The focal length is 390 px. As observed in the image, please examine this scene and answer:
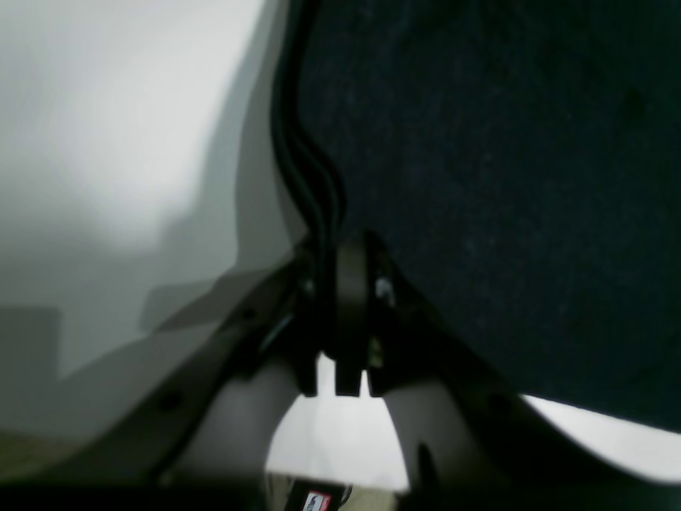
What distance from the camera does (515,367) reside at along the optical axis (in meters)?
0.14

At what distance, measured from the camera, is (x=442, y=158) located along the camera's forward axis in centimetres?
12.4

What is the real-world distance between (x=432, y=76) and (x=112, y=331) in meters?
0.12

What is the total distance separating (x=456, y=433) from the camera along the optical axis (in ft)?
0.20

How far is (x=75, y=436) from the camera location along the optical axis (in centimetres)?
10.8

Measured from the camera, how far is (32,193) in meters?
0.10

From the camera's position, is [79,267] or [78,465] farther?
[79,267]

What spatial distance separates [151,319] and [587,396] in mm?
158

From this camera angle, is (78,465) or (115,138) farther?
(115,138)

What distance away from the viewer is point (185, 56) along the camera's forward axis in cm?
11.0

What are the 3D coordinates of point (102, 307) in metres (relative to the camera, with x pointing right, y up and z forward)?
(-0.067, -0.015, 0.107)

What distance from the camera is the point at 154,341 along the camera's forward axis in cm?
11.1

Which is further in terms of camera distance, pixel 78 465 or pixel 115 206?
pixel 115 206

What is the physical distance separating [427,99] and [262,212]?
6.1 centimetres

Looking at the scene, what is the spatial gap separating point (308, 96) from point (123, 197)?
60 mm

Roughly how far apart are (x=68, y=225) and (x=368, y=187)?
85mm

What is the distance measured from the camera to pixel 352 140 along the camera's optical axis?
0.12 metres

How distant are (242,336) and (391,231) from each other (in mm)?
64

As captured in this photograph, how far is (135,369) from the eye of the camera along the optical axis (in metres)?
0.11

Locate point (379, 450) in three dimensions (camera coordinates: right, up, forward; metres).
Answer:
(0.013, -0.067, 0.131)

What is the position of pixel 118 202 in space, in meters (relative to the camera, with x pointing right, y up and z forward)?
(-0.062, 0.015, 0.107)
